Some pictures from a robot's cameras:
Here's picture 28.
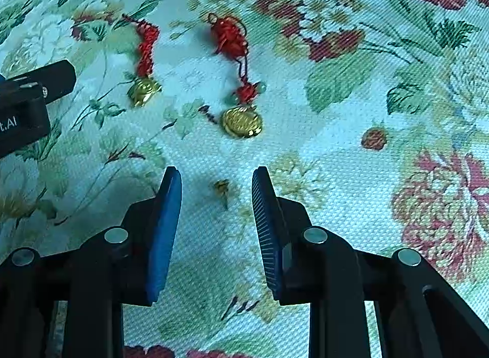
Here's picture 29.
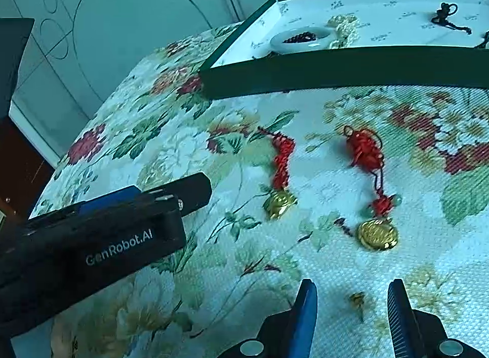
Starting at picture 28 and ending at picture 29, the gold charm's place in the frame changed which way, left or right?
right

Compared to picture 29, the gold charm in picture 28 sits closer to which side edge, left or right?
left

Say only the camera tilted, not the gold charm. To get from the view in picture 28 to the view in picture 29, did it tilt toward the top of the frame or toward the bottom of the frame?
toward the top of the frame

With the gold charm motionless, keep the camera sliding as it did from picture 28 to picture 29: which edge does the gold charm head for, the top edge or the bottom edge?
the bottom edge

